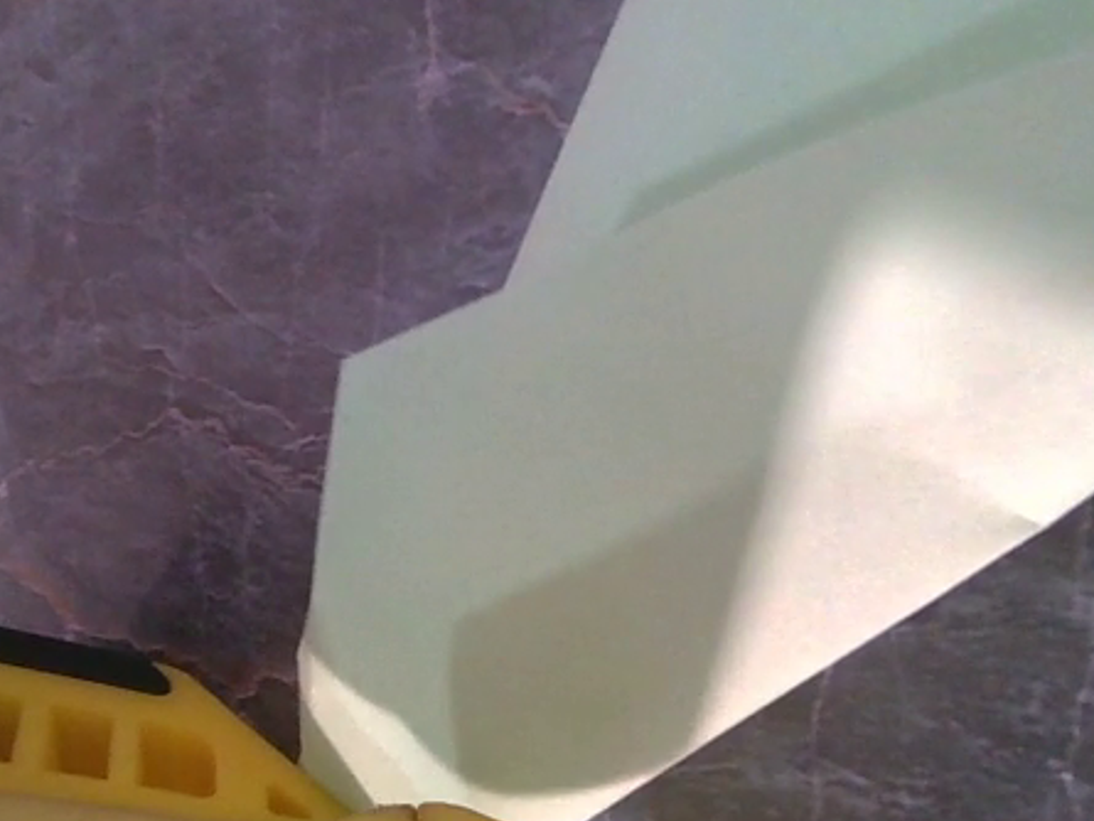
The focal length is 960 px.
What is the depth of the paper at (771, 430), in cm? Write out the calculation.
Physical size ~ 4.6 cm
Edges: (669, 212), (868, 634)
Size in the image = sqrt((868 - 669)**2 + (634 - 212)**2) = 467 px
Distance from the camera = focal length * physical size / size in the image = 960 * 4.6 / 467 = 9.5 cm
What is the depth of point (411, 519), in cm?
12.0
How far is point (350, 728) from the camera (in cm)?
12.7
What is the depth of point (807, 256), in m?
0.090
